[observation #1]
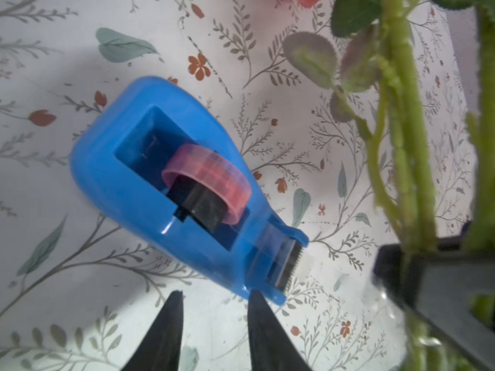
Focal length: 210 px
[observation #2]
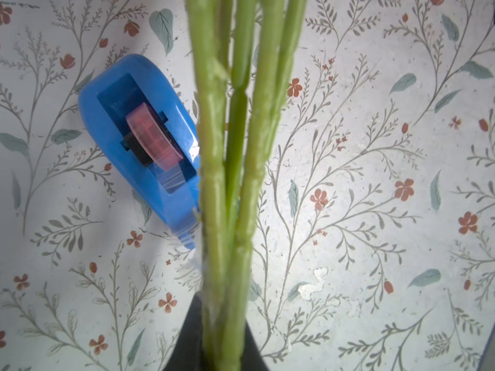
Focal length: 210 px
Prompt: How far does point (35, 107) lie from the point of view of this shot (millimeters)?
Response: Approx. 132 mm

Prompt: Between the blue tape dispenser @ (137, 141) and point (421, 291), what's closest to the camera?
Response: The blue tape dispenser @ (137, 141)

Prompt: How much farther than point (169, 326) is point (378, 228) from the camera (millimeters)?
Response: Approx. 29 mm

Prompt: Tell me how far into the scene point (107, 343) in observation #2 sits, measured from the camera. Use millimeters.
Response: Approx. 146 mm

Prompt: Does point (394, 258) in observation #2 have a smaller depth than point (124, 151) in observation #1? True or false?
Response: False

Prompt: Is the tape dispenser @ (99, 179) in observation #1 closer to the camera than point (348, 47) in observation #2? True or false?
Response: True

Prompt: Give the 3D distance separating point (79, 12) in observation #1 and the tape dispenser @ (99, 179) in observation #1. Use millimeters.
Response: Approx. 97 mm

